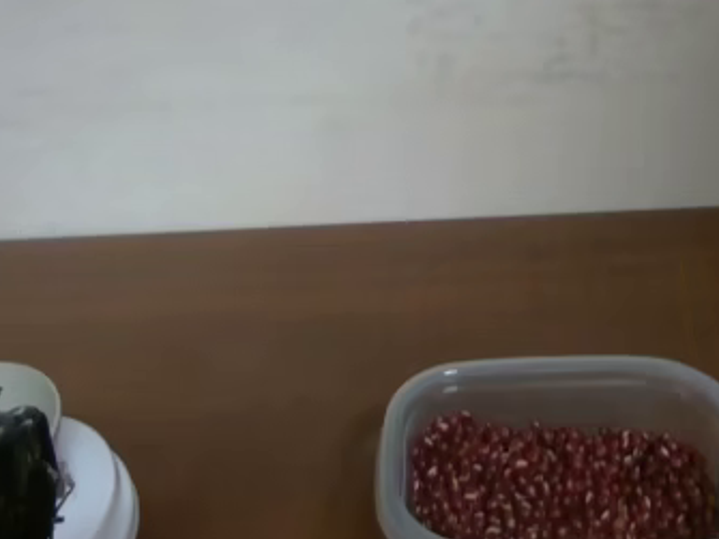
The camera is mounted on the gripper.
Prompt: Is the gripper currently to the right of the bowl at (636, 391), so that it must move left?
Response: No.

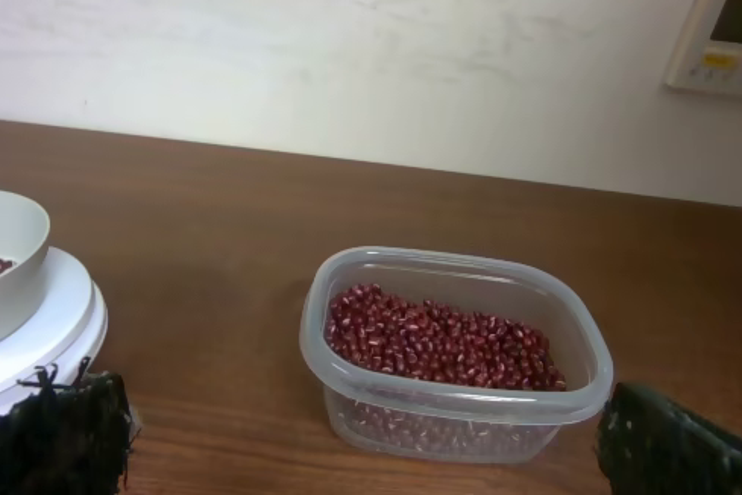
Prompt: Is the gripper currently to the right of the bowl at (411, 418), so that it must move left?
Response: No.

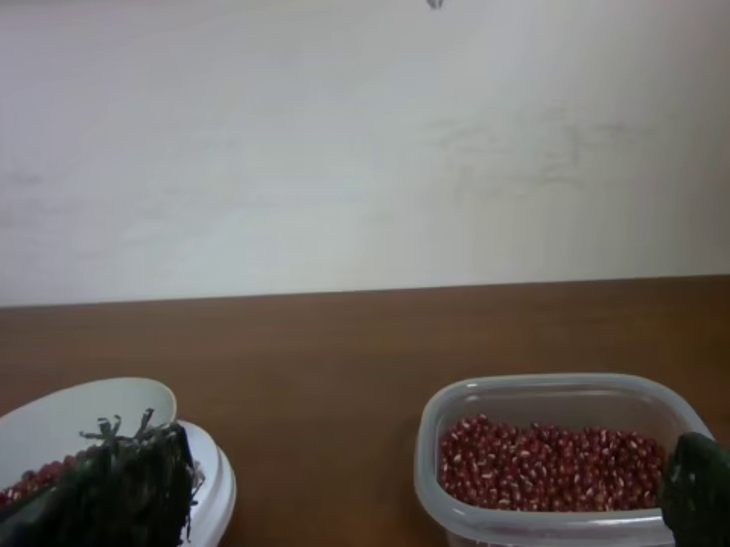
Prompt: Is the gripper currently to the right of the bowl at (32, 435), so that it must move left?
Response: Yes.

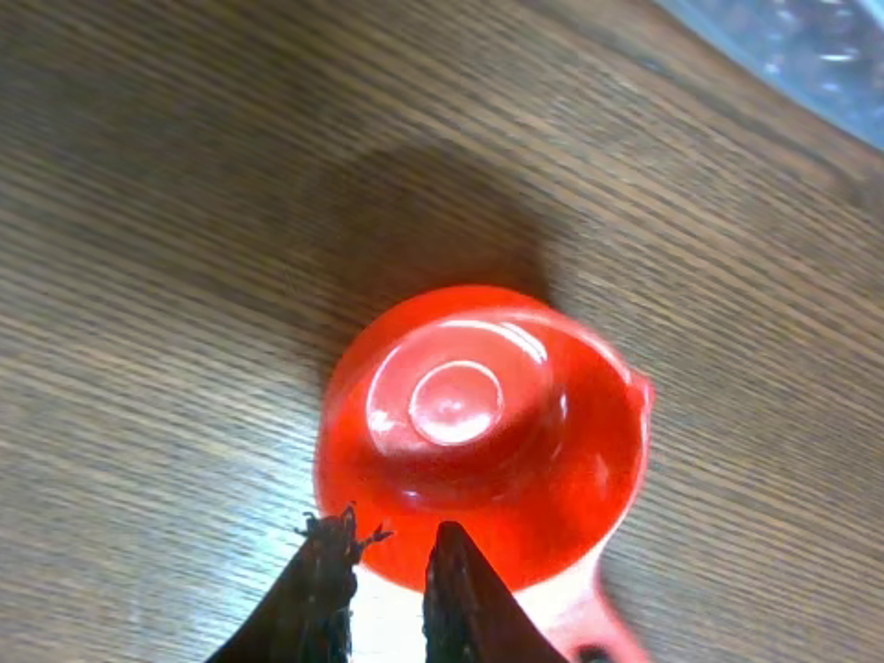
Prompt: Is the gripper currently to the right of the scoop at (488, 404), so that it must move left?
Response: No.

